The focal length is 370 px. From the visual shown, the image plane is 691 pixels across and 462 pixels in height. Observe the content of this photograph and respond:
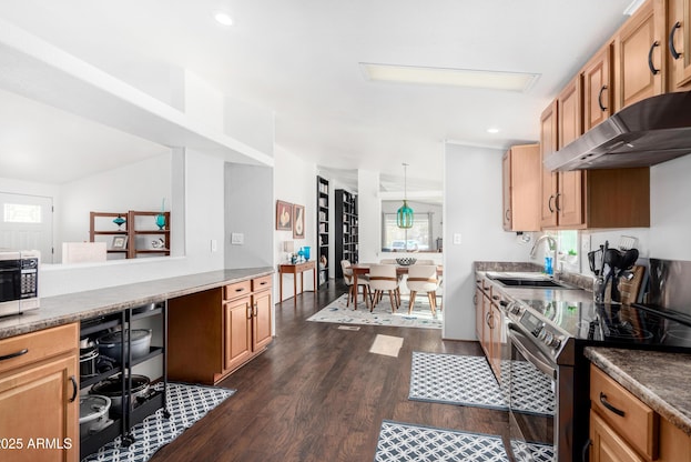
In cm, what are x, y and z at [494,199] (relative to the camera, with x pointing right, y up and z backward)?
(170, 36, -420)

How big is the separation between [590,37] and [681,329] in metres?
1.44

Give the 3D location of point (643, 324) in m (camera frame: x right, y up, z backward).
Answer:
(1.25, -0.39, -1.55)

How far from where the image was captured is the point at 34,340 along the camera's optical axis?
5.02ft

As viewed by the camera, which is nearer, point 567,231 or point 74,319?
point 74,319

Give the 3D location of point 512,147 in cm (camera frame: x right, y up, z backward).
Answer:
(172, 86, -377)

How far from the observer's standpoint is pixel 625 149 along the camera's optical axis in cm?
155

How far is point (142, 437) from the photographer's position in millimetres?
2213

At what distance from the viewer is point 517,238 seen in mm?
4136

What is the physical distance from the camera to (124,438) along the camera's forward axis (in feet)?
7.02

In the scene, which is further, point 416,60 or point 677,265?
point 416,60

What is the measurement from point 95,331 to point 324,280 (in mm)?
7197

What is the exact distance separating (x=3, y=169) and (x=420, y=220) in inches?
423

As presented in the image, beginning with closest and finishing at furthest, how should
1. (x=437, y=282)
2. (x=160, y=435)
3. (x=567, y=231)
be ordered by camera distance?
(x=160, y=435)
(x=567, y=231)
(x=437, y=282)

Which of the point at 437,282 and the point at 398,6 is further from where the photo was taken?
the point at 437,282

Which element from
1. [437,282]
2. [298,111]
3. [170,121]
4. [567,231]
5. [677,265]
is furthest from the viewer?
[437,282]

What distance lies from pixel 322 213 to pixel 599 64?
285 inches

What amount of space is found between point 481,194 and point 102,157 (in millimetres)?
5858

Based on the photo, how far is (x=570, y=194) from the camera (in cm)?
228

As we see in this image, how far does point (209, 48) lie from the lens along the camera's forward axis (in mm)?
2688

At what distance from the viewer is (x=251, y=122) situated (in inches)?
161

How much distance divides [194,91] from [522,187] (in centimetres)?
319

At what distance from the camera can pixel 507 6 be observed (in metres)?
1.73
